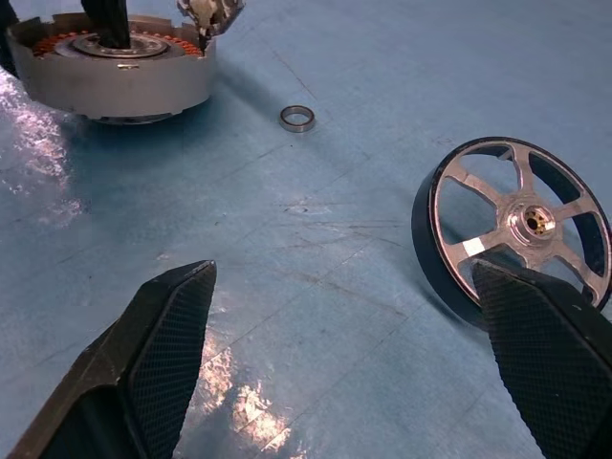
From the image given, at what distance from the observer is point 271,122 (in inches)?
8.75

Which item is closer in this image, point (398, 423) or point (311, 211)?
point (398, 423)

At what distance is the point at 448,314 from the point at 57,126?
0.22 m

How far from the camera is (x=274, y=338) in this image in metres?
0.15

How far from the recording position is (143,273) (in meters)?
0.16

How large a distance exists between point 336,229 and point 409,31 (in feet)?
0.69

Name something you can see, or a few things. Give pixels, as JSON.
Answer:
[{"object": "small ring", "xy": [296, 119]}]

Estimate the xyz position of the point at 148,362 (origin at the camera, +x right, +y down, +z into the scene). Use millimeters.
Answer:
(-26, 23, 64)

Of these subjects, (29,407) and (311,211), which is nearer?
(29,407)

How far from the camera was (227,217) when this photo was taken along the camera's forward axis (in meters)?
0.18

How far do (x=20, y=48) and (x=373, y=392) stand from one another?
206 mm

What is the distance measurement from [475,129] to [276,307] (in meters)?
0.17

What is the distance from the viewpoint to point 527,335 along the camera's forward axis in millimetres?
78

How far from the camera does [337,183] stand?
0.20 metres

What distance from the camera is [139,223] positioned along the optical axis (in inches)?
6.85

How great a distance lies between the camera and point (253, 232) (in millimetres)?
176

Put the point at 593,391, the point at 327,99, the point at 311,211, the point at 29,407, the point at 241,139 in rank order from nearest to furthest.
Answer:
the point at 593,391 → the point at 29,407 → the point at 311,211 → the point at 241,139 → the point at 327,99

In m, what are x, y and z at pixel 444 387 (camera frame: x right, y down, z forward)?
(0.055, 0.061, 0.143)
